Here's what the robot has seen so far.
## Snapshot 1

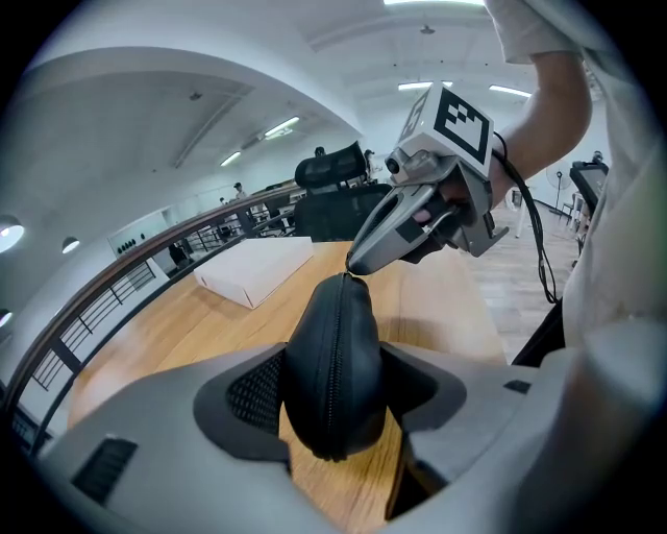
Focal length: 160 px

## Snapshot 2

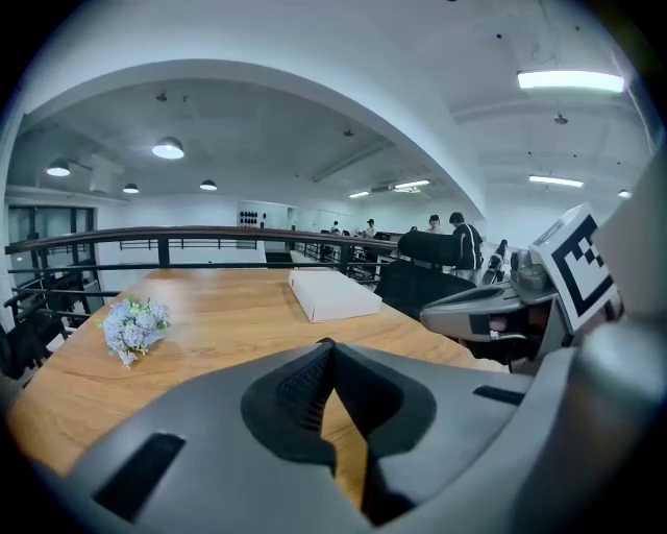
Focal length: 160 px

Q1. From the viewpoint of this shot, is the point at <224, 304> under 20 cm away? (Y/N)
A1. N

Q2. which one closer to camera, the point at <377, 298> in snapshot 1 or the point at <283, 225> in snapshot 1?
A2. the point at <377, 298> in snapshot 1

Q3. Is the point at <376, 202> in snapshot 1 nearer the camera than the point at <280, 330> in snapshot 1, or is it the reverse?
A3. the point at <280, 330> in snapshot 1

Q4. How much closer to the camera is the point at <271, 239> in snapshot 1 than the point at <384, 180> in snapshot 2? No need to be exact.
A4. 433 cm

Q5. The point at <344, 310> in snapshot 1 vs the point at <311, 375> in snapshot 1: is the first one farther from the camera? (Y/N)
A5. Y

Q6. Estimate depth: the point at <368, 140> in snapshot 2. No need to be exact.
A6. 300 cm

